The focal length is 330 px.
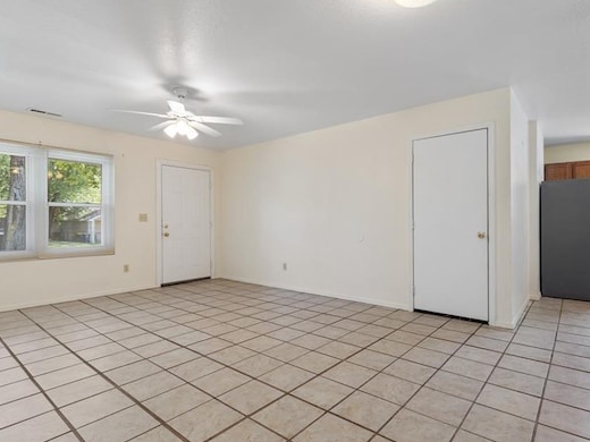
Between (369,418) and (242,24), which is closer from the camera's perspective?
(369,418)

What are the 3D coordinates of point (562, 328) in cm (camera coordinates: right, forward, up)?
(278, 322, -111)

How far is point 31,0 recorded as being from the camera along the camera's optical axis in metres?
2.14

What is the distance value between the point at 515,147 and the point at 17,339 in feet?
17.8

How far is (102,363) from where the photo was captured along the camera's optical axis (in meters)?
2.69

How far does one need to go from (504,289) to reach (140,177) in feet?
17.5

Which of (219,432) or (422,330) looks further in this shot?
(422,330)

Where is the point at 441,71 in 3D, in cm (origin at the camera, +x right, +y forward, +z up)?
(135, 294, 136)

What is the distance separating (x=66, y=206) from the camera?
15.9 ft

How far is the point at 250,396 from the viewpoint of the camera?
7.00ft

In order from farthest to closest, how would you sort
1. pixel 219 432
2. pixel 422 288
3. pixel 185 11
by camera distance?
1. pixel 422 288
2. pixel 185 11
3. pixel 219 432

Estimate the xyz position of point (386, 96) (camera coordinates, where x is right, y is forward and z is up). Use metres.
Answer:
(1.01, 3.57, 1.36)

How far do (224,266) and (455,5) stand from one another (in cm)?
558

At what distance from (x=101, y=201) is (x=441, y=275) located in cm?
494

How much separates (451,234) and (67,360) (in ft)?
12.6

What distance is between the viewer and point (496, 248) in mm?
3312

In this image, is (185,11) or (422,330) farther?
(422,330)

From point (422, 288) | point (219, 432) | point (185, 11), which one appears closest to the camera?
point (219, 432)

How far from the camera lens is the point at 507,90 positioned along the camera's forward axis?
3.23 meters

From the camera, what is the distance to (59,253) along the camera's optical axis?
4718mm

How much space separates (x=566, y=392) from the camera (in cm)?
204

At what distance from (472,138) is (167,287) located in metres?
5.04

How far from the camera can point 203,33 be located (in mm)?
2414
